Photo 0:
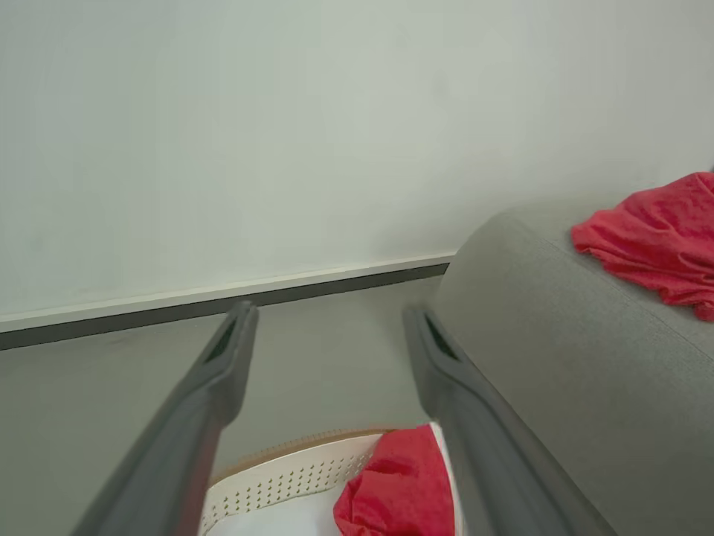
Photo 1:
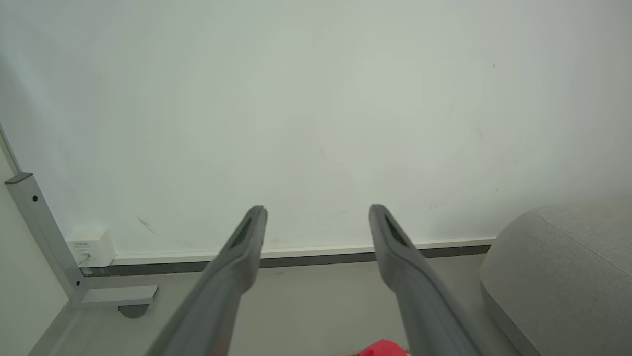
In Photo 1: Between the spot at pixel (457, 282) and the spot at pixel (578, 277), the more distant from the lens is the spot at pixel (457, 282).
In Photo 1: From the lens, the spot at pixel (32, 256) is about 45.6 cm away.
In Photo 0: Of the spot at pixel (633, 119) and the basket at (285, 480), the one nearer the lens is the basket at (285, 480).
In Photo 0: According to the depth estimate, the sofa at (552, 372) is 49.2 cm from the camera.
